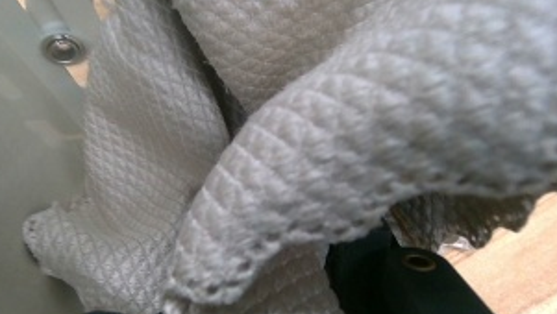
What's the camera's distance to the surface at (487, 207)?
About 8.2 cm.

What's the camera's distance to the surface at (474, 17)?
About 4.4 cm.

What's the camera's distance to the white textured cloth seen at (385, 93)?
About 4.7 cm.

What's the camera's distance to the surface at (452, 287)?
About 6.8 cm.

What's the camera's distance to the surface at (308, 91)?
About 5.3 cm.

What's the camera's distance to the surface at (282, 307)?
About 6.5 cm.

